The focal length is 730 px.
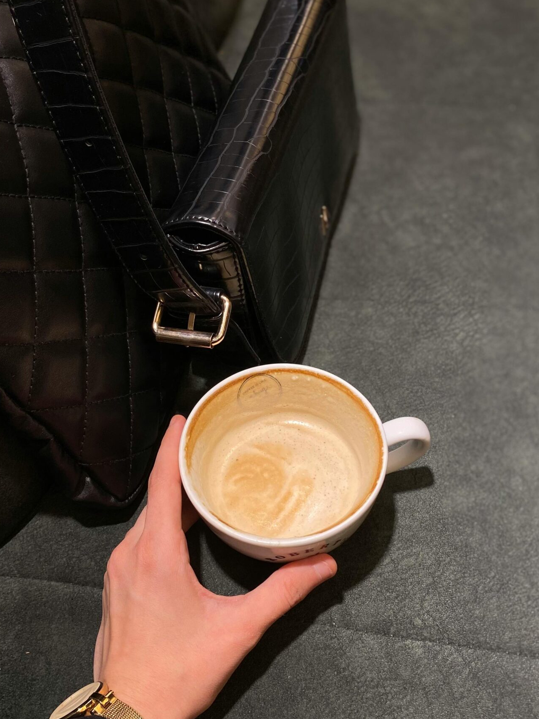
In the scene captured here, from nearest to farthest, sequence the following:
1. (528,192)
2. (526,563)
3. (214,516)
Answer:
(214,516)
(526,563)
(528,192)

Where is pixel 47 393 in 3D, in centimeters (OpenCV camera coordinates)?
(-16, 3, 53)

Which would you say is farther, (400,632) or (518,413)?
(518,413)

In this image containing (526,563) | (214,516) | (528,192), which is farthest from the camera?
(528,192)

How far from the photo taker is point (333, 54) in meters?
0.75

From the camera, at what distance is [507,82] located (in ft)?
3.09

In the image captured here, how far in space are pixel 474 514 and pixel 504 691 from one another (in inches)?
5.3

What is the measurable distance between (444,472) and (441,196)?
1.15 ft

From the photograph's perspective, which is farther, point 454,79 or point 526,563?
point 454,79

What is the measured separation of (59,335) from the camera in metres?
0.54

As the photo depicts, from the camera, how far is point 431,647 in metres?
0.55

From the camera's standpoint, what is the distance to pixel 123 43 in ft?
1.99

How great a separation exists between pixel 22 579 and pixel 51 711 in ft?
0.36

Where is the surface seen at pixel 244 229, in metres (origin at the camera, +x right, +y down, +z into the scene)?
(-0.02, -0.10, 0.55)

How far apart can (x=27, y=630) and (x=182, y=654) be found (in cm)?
16

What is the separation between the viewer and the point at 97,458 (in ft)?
1.90

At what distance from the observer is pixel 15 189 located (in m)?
0.51

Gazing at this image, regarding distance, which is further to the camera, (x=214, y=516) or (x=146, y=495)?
(x=146, y=495)

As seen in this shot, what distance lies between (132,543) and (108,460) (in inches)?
3.2

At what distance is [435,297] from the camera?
751 mm

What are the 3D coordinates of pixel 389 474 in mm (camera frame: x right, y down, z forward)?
(102, 99, 632)

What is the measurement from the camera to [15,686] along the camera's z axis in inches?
21.6

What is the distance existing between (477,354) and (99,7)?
1.50ft
